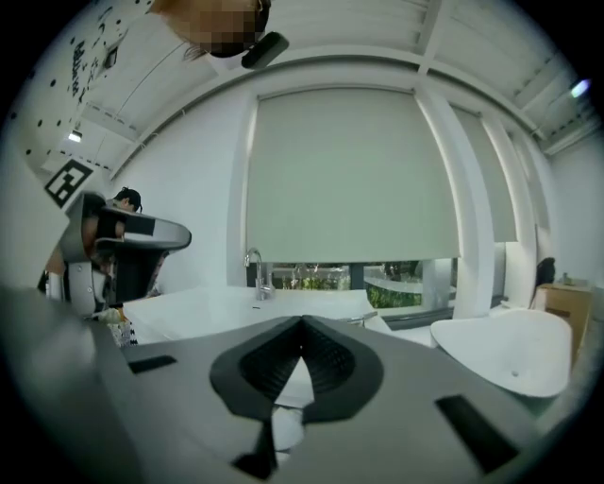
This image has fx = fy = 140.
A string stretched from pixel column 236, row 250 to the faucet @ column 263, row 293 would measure 38.1 cm.
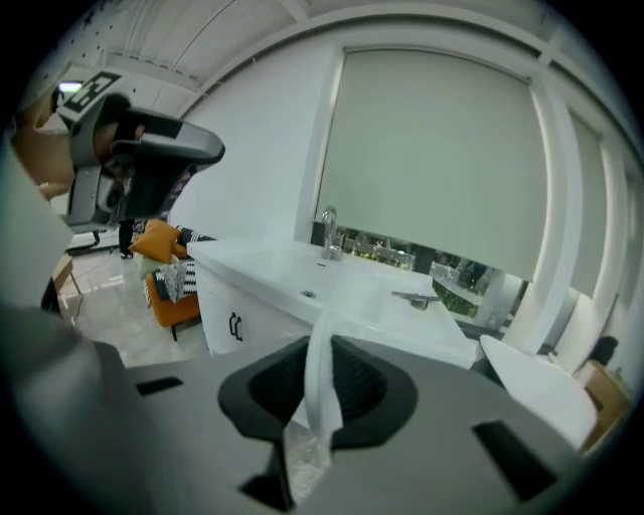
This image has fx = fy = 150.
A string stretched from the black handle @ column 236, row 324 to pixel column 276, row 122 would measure 120.3 cm.
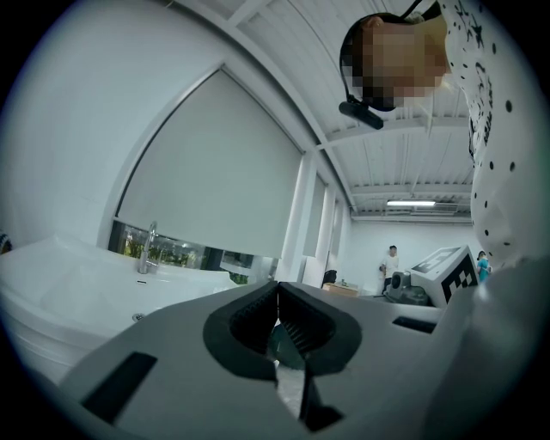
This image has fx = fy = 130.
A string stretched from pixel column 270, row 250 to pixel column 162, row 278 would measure 105.2 cm.
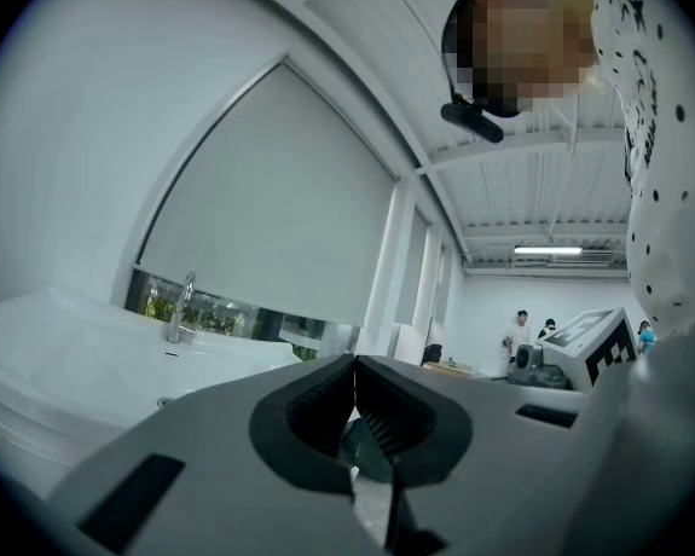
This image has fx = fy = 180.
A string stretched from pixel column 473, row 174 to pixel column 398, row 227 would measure 132.6 cm.
